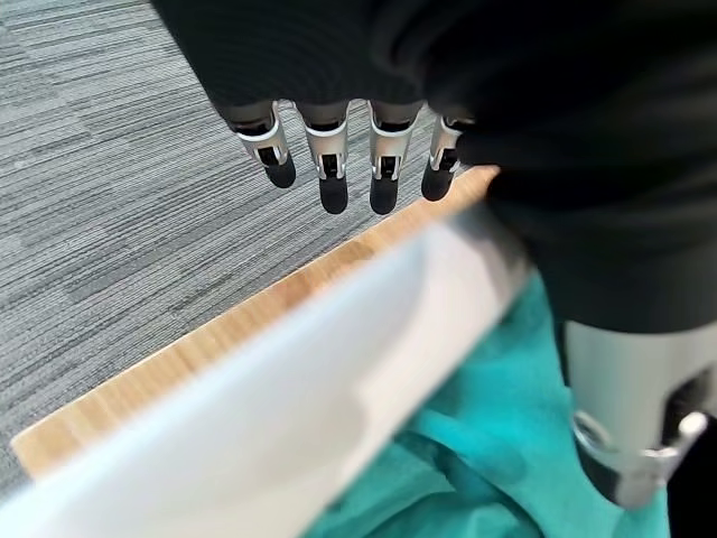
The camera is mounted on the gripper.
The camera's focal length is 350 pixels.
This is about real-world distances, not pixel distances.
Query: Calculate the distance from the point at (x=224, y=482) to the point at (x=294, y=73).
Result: 0.084m
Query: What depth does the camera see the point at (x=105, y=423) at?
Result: 0.124m
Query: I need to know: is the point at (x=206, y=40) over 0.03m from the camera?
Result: Yes
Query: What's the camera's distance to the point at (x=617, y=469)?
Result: 0.085m
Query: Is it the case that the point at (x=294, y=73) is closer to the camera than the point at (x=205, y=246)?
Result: Yes
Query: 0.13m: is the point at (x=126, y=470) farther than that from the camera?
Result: No
